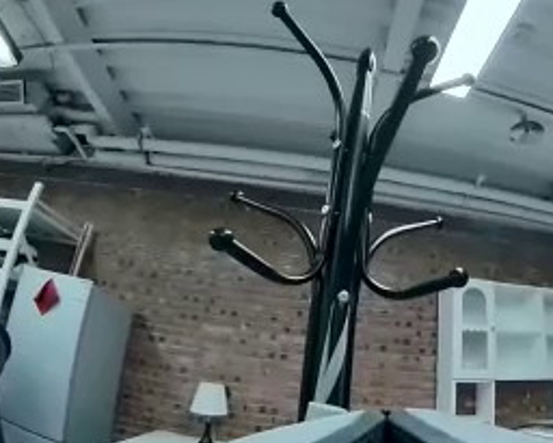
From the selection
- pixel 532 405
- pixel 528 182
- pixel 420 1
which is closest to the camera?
pixel 420 1

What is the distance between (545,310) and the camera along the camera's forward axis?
176.8cm

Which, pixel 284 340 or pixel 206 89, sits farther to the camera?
pixel 206 89

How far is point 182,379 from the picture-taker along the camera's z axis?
6.784ft

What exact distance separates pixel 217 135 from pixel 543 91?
94.31 inches

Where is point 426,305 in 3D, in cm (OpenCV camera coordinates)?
(104.1, 60.2, 208.8)

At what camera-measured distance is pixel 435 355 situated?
1933 mm

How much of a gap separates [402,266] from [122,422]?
2.232 metres

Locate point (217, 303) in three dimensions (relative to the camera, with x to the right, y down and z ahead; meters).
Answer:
(-0.416, 0.548, 2.254)

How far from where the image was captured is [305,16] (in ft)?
5.287

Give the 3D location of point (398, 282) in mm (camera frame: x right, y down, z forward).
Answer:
(854, 433, 2185)

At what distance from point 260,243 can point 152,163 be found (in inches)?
39.37

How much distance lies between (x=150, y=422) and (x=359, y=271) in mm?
2266

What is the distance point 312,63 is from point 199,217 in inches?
53.10

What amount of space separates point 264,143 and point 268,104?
447 mm

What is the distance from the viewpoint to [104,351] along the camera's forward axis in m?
1.896

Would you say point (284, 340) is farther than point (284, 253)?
No

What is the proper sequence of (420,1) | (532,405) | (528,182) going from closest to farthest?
(420,1) → (532,405) → (528,182)

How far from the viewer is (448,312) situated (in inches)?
71.88

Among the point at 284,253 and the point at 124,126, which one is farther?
the point at 124,126

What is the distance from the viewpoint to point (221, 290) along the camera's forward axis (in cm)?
228.8

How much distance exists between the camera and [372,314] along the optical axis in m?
2.108

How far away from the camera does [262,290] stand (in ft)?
7.402
